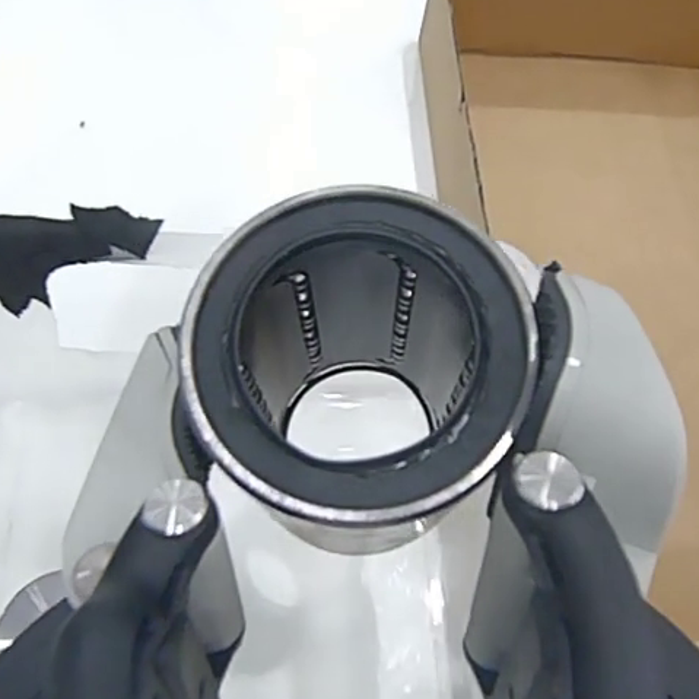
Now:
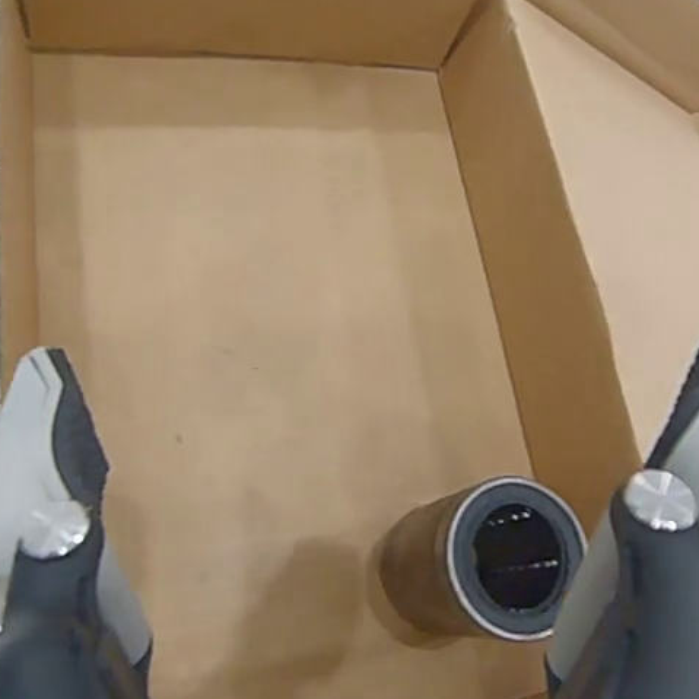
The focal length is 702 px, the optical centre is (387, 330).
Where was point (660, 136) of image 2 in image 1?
out of view
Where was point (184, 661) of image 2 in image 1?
hidden
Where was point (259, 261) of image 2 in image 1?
[620, 217]
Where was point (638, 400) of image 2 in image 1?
out of view
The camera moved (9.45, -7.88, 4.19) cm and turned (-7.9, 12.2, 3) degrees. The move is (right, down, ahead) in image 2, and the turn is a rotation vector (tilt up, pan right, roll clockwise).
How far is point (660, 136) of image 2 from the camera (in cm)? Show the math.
In image 1: out of view, so can't triangulate
Estimated depth ≈ 39.7 cm
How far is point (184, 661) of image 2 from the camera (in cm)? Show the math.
In image 1: hidden, so can't triangulate
Estimated depth ≈ 24.9 cm
